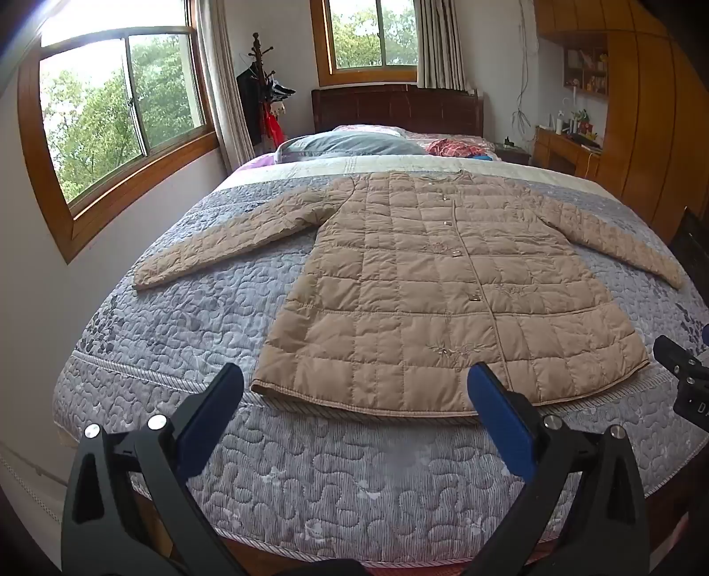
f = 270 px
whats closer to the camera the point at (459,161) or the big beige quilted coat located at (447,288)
the big beige quilted coat located at (447,288)
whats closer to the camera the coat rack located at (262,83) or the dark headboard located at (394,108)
the coat rack
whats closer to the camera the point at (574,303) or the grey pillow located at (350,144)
the point at (574,303)
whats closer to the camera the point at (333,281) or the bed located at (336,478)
the bed located at (336,478)
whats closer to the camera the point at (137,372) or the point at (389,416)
the point at (389,416)
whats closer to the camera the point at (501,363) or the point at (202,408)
the point at (202,408)
